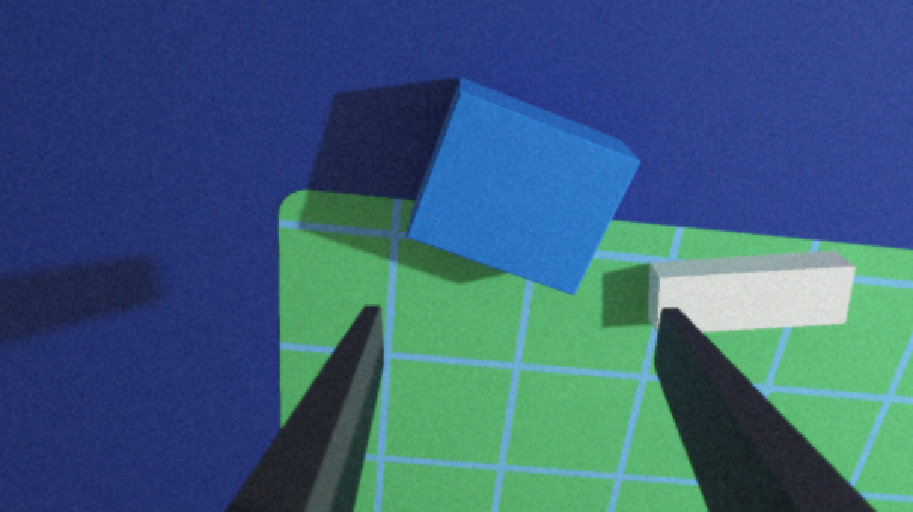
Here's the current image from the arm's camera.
[request] What is the remaining forward travel for the fingers to reach the block at (x=754, y=289)?
1: 8.7cm
2: 13.3cm
[reply] 1
[request] left/right + up/down from the tool axis to the box at (x=520, y=188)
[reply] Right: 0.4cm and up: 1.1cm.
[request] how far ahead along the gripper direction is the box at (x=520, y=188)
1: 7.1cm
2: 4.5cm
3: 11.4cm
[reply] 1
